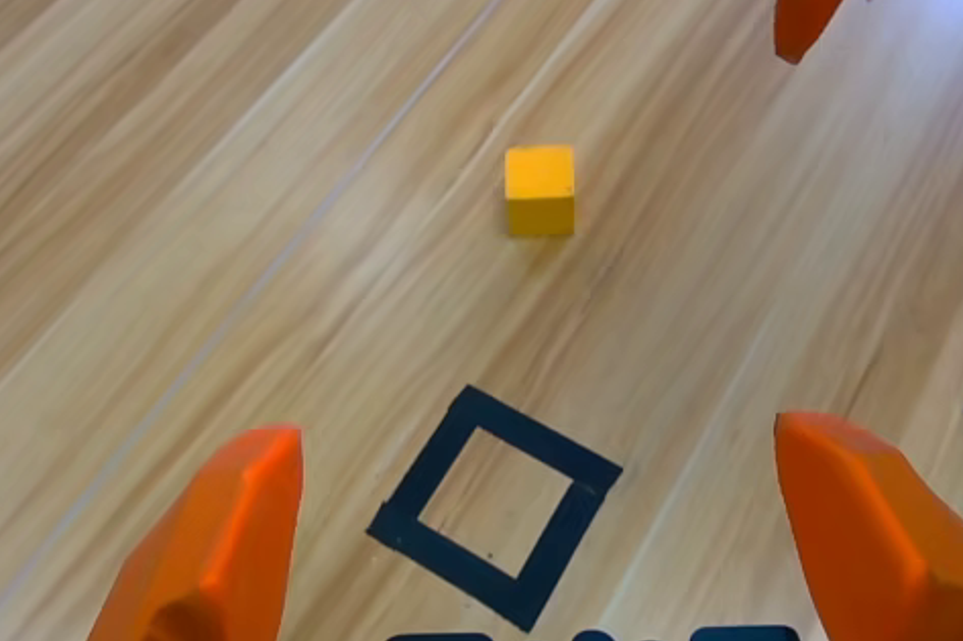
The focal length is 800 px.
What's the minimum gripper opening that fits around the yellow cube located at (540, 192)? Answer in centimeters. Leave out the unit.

4.1

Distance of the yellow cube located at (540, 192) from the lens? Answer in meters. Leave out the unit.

0.469

